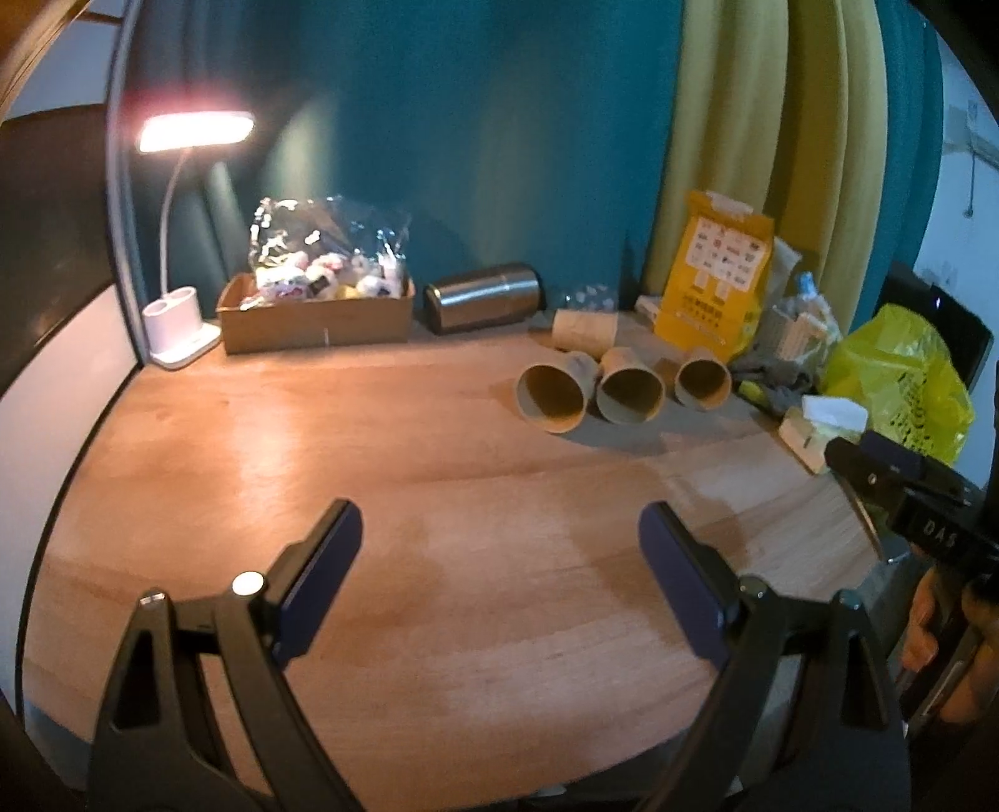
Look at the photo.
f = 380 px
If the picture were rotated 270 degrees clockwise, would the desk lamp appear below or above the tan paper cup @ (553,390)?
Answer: Below.
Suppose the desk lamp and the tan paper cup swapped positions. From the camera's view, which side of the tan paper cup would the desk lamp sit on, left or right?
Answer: Right.
